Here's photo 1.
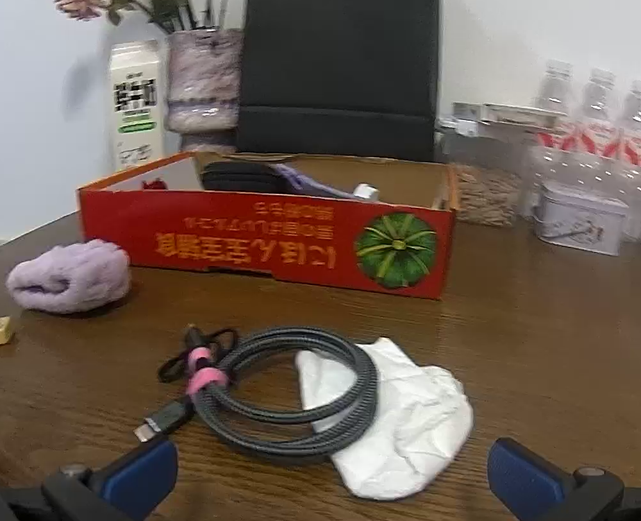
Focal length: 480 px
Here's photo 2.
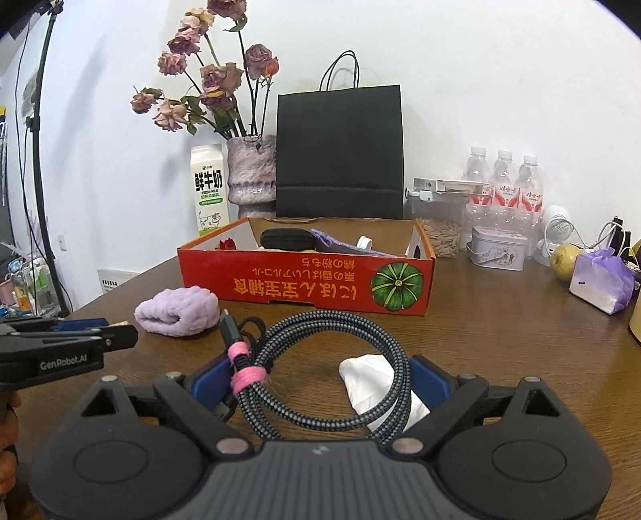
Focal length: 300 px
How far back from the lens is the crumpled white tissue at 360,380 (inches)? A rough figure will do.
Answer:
9 inches.
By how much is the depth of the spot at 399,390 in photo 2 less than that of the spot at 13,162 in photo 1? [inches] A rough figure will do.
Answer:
31 inches.
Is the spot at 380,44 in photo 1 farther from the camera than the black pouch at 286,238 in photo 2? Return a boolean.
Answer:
True
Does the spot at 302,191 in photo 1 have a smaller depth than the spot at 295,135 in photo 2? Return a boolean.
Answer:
True
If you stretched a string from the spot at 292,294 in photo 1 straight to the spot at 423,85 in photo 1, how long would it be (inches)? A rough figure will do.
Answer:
12 inches.
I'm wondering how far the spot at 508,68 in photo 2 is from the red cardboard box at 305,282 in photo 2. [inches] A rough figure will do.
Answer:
25 inches.
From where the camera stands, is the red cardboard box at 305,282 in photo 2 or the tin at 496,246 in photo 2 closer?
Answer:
The red cardboard box.
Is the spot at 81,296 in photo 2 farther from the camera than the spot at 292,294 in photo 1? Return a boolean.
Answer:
True
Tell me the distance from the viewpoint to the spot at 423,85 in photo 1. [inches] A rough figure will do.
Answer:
20 inches.
